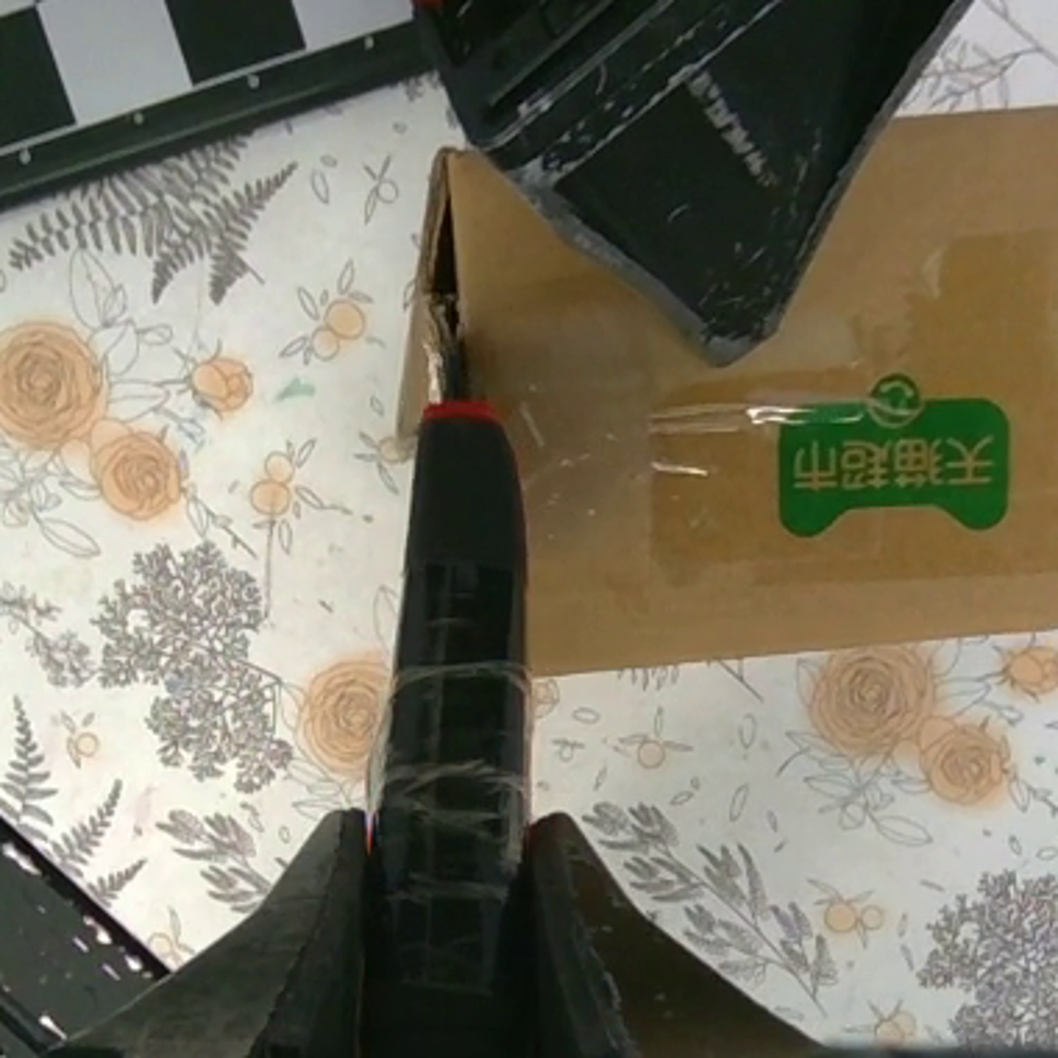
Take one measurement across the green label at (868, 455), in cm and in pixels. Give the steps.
Actual size ~ 4.1 cm
Edge pixels: (784, 459), (1009, 449)
Size in pixels = sqrt((1009 - 784)**2 + (459 - 449)**2) = 225 px
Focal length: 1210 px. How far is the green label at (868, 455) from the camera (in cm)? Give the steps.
Distance = focal length * actual size / size in pixels = 1210 * 4.1 / 225 = 22.0 cm
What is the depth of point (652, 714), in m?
0.405
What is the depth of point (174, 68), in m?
0.351
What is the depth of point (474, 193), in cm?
20.7
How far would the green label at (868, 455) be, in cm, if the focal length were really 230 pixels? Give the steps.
Distance = focal length * actual size / size in pixels = 230 * 4.1 / 225 = 4.2 cm
